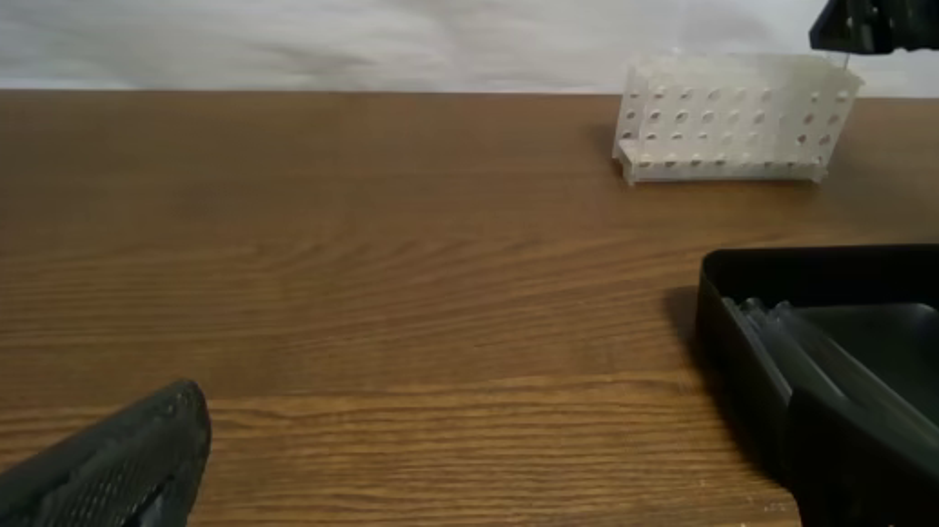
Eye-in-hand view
[request] How wide do my fingers need to spread to hold the white perforated rack located at (727, 117), in metres? Answer in JSON.
[reply] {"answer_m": 0.097}
[request] The white perforated rack located at (727, 117) — real length, in metres? Answer in JSON.
[reply] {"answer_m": 0.181}
